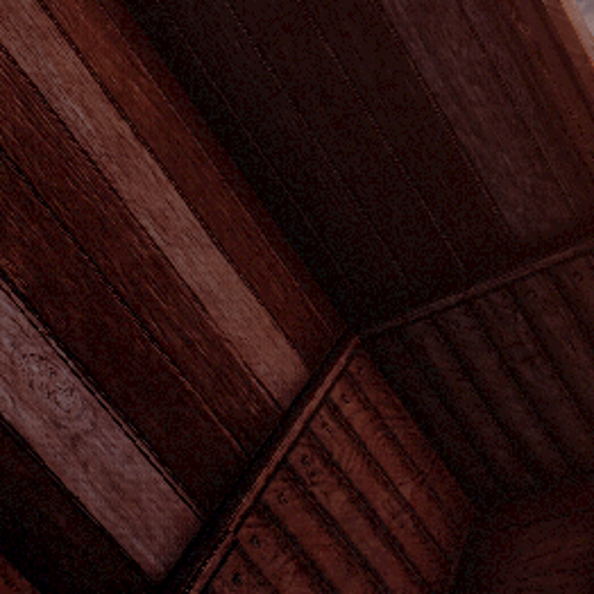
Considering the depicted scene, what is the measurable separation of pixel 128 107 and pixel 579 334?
1.49 m

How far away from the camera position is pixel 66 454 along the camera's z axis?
1.71 m

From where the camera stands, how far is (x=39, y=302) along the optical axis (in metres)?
1.79

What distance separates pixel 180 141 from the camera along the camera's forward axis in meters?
2.29

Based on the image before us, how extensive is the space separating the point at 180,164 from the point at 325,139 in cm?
43

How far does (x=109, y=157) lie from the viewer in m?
2.08

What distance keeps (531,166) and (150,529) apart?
4.44ft

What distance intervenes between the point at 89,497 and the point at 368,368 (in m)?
1.07

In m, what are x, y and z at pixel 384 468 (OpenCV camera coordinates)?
(0.30, 0.56, 2.39)

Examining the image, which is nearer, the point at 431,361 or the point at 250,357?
the point at 250,357

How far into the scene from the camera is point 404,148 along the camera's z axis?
84.3 inches

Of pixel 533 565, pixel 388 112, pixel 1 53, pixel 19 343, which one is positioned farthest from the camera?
pixel 533 565

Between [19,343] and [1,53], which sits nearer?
[19,343]

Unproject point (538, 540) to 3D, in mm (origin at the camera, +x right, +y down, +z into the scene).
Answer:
(807, 817, 2331)

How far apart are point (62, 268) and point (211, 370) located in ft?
1.52

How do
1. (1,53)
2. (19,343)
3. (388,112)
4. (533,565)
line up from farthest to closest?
(533,565), (388,112), (1,53), (19,343)

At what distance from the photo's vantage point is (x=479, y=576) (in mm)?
2379

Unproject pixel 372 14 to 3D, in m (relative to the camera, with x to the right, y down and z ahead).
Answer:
(0.22, -0.78, 1.99)

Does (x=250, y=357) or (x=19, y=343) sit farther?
(x=250, y=357)

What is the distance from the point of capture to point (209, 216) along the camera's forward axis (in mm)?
2275

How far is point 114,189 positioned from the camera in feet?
6.75

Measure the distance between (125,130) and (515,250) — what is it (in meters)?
1.17

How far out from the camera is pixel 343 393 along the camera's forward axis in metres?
2.37
